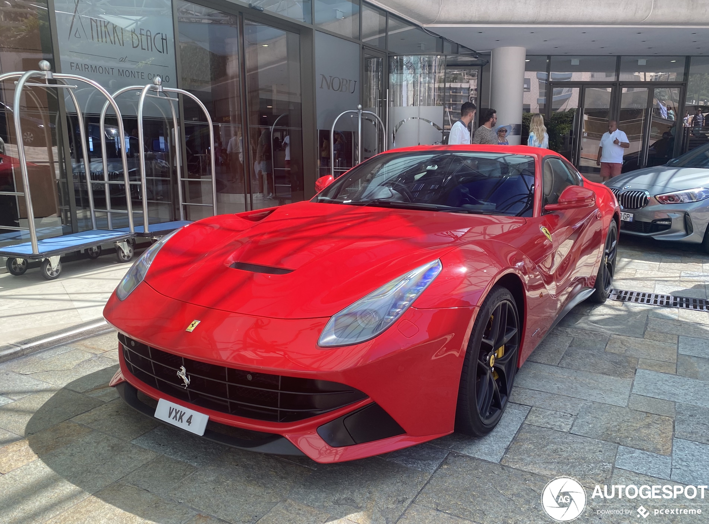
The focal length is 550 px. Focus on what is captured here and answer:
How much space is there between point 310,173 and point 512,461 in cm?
764

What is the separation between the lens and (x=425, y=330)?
6.84ft

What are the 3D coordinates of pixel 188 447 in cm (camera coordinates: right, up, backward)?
(-72, -81, -241)

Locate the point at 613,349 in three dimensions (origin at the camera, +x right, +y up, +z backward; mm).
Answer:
(1729, -587, -3707)

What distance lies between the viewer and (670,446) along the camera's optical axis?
8.09ft

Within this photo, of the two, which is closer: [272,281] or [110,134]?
[272,281]

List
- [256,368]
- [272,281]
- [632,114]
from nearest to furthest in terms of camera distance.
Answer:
[256,368]
[272,281]
[632,114]

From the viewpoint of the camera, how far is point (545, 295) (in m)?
3.06

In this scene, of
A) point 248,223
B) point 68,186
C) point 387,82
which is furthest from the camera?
point 387,82

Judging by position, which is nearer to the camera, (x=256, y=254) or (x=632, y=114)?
(x=256, y=254)

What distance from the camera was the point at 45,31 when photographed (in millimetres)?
5707

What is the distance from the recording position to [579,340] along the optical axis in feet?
12.7

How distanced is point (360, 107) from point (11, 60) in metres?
5.09

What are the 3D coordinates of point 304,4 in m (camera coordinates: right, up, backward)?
(-0.79, 4.09, -8.83)

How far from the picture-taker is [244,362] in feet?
6.46

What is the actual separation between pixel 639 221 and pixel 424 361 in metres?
6.17

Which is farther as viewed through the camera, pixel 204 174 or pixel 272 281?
pixel 204 174

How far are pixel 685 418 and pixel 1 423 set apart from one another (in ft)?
10.8

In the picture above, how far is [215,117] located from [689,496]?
7040 mm

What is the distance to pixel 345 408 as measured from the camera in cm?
203

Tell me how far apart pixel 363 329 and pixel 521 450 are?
38.7 inches

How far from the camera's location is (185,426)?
7.08ft

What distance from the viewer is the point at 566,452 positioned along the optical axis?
95.0 inches
